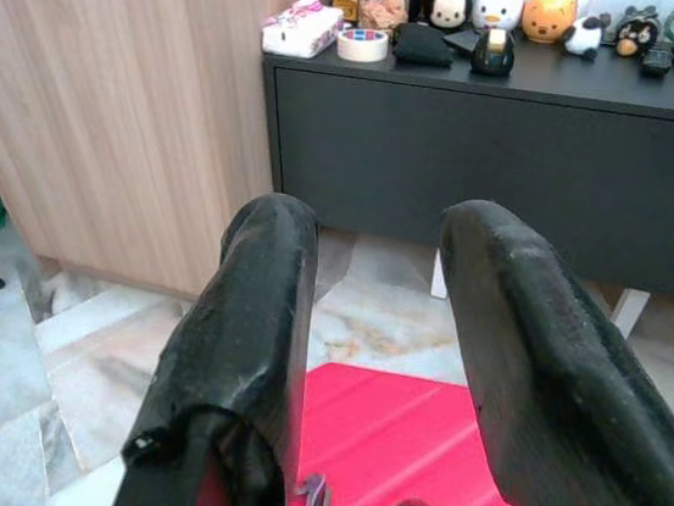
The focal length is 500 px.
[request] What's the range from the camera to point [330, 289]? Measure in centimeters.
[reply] 116.8
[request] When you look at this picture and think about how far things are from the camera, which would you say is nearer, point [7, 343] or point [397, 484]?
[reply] point [397, 484]
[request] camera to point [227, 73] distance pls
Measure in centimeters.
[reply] 76.0
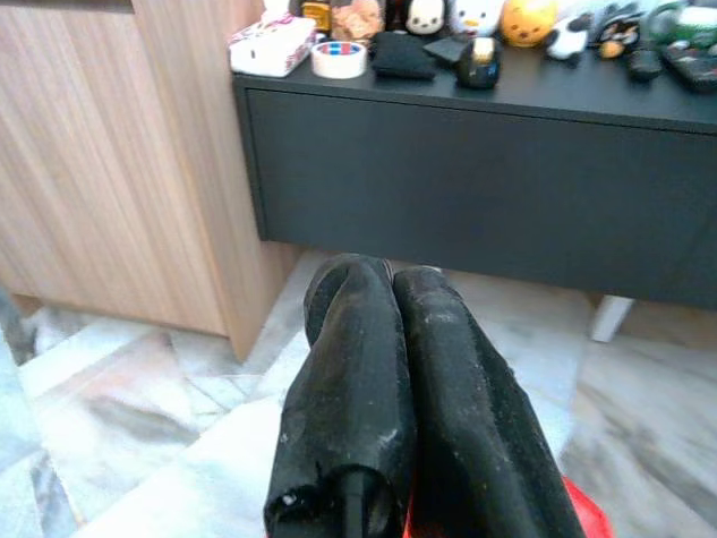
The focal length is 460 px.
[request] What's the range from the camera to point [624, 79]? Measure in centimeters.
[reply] 73.2
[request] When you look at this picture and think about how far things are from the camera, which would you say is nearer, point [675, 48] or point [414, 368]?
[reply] point [414, 368]
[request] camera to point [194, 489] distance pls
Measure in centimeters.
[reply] 77.8
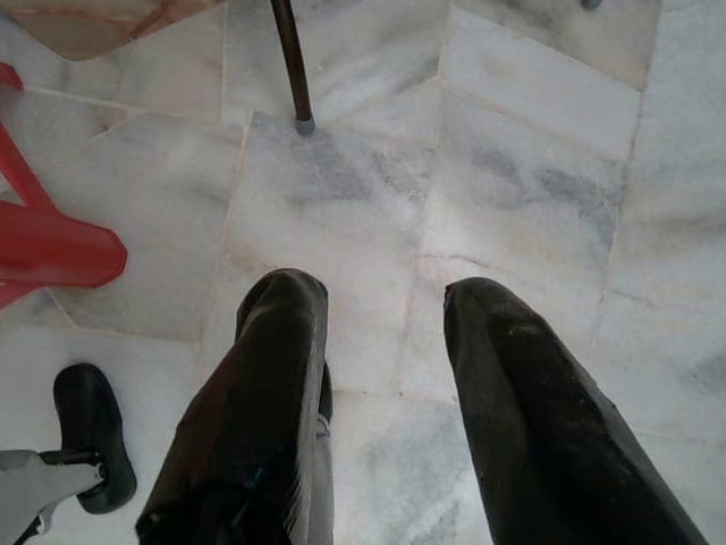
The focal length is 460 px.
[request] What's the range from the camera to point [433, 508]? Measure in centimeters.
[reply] 62.1
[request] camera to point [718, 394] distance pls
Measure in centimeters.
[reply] 65.5
